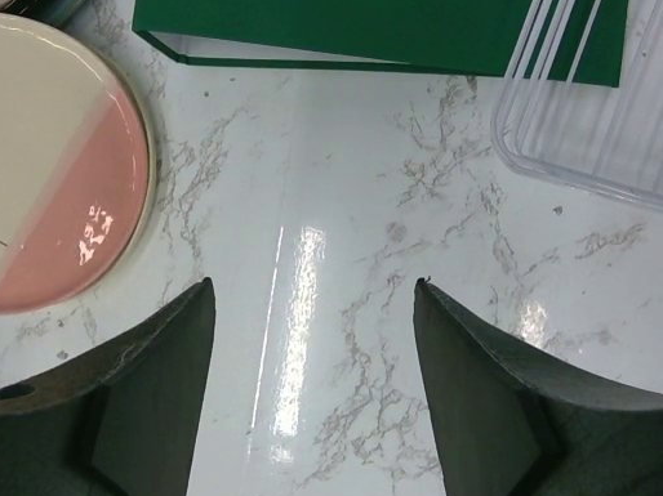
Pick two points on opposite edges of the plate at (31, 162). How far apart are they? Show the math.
Real size ≈ 20.9 cm
Opposite edges: (31, 21), (31, 308)
Size in pixels = 308 − 21 = 287 px
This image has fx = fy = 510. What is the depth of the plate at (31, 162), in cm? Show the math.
Distance = focal length × real size / size in pixels = 510 × 20.9 / 287 = 37.1 cm
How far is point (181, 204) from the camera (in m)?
0.372
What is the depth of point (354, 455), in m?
0.331
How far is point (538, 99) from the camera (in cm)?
30.0
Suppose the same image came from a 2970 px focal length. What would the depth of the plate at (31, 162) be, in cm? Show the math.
Distance = focal length × real size / size in pixels = 2970 × 20.9 / 287 = 216.3 cm
